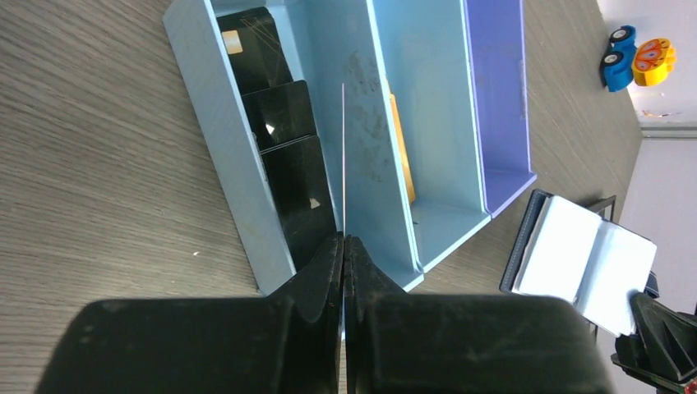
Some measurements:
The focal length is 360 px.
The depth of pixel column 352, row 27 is 17.0 centimetres.
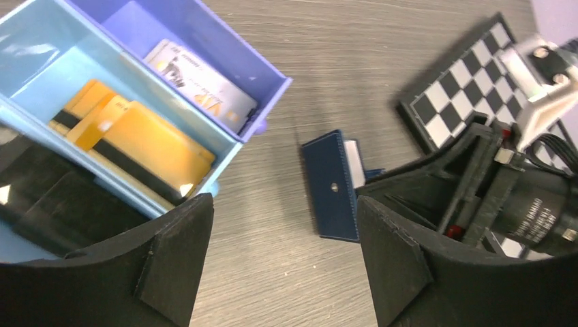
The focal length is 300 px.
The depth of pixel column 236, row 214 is 29.8 centimetres.
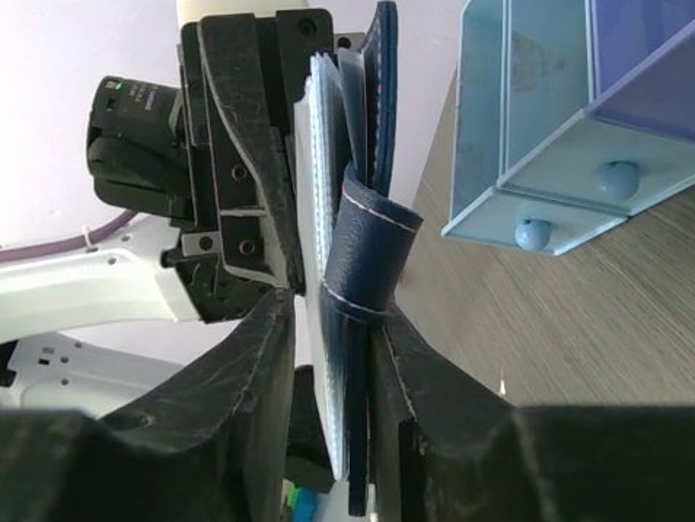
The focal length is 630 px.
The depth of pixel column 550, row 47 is 33.6 centimetres.
